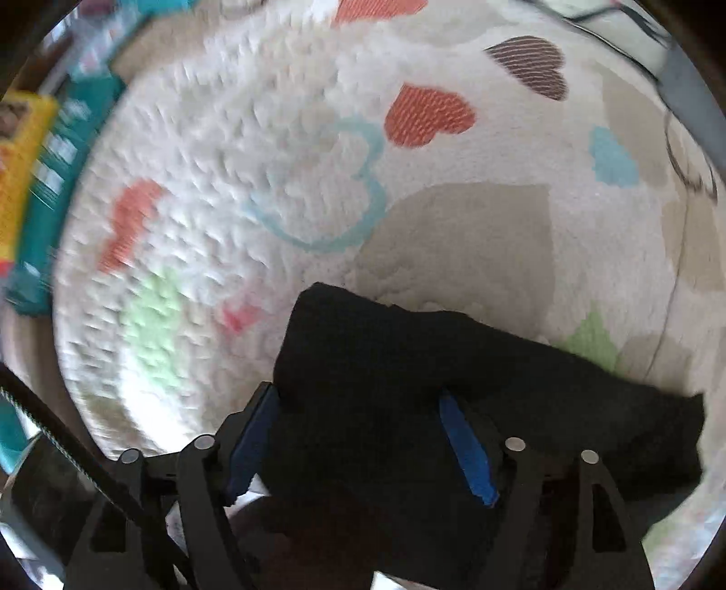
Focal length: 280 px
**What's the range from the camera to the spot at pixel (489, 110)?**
14.2cm.

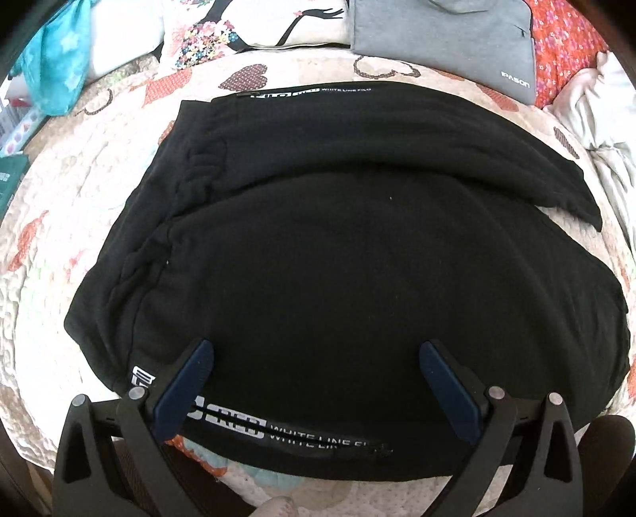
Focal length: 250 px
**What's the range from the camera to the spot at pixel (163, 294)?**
11.7cm.

